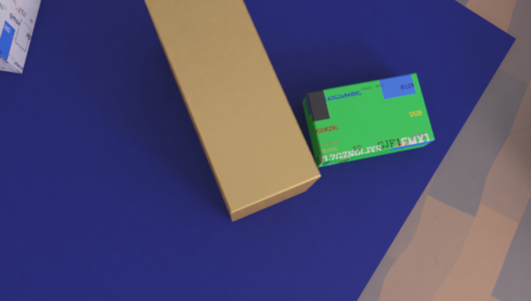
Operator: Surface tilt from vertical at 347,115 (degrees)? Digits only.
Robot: 90
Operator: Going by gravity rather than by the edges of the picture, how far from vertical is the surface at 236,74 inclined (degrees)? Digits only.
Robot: 90
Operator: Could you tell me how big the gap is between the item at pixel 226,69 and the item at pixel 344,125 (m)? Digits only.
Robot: 0.013
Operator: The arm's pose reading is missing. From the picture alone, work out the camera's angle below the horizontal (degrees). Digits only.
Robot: 78
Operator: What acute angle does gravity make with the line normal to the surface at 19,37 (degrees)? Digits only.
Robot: 90
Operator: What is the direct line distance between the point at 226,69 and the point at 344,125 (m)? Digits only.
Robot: 0.081
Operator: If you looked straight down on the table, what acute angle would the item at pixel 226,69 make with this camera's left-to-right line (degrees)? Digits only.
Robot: 67
